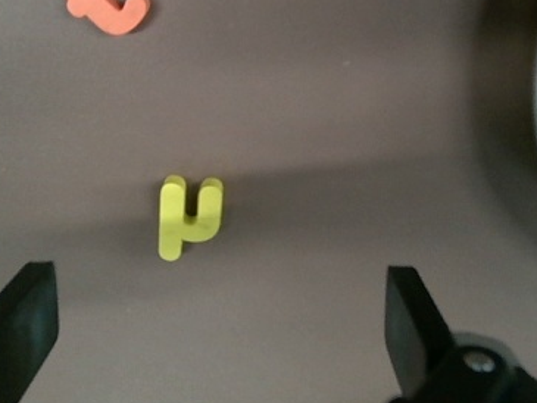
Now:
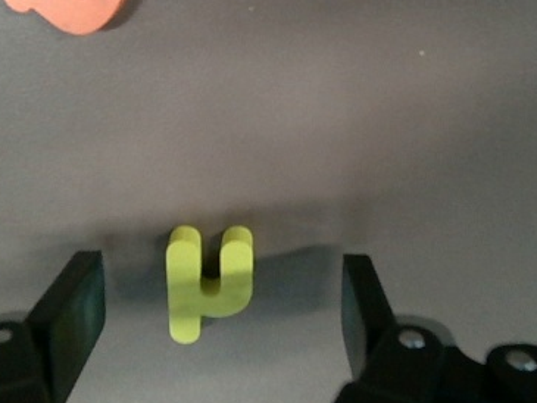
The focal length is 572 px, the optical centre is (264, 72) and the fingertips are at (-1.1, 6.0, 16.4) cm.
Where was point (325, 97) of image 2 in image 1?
[279, 90]
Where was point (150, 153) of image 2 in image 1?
[155, 121]
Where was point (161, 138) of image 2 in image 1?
[163, 111]
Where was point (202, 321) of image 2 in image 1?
[182, 245]
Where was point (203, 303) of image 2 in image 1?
[184, 230]
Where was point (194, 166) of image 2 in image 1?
[185, 132]
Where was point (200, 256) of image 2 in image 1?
[184, 196]
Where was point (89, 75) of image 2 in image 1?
[117, 63]
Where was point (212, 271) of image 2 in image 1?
[192, 210]
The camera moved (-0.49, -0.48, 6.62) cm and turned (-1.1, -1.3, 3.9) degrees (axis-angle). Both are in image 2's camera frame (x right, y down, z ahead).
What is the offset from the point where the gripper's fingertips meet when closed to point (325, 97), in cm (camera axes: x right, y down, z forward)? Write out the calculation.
Same point in image 1: (279, 90)
Lens distortion: small
Corrected for the turn = (279, 90) rotated by (1.1, 1.3, -3.9) degrees = (293, 78)
Parallax in x = 293 - 325 = -32 px
Pixels from centre = 293 - 264 = 29 px
Depth = (focal length × move right - pixels from centre × move ahead) / parallax = (572 × (-0.49) - 29 × 6.62) / (-32) = (-280.28 - 191.98) / (-32) = -472.26 / (-32) = 14.8 cm
Right of the camera = (x - centre x) × depth / focal length = (325 - 264) × 14.8 / 572 = 1.6 cm
Down from the camera = (y - centre y) × depth / focal length = (97 - 72) × 14.8 / 572 = 0.6 cm
Offset = (right, down, depth) - fingertips = (1.6, 0.6, 14.8) - (-1.1, 6.0, 16.4) = (2.7, -5.4, -1.6) cm
Would the fingertips close on that exact spot? no
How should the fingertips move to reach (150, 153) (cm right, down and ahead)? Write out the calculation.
Same point in image 1: (155, 121)
Lens distortion: small
Corrected for the turn = (155, 121) rotated by (1.1, 1.3, -3.9) degrees = (172, 117)
Parallax in y = 117 - 153 = -36 px
Pixels from centre = 117 - 72 = 45 px
Depth = (focal length × move down - pixels from centre × move ahead) / parallax = (572 × (-0.48) - 45 × 6.62) / (-36) = (-274.56 - 297.9) / (-36) = -572.46 / (-36) = 15.9 cm
Right of the camera = (x - centre x) × depth / focal length = (150 - 264) × 15.9 / 572 = -3.2 cm
Down from the camera = (y - centre y) × depth / focal length = (153 - 72) × 15.9 / 572 = 2.3 cm
Offset = (right, down, depth) - fingertips = (-3.2, 2.3, 15.9) - (-1.1, 6.0, 16.4) = (-2.1, -3.7, -0.5) cm
Would the fingertips close on that exact spot? no
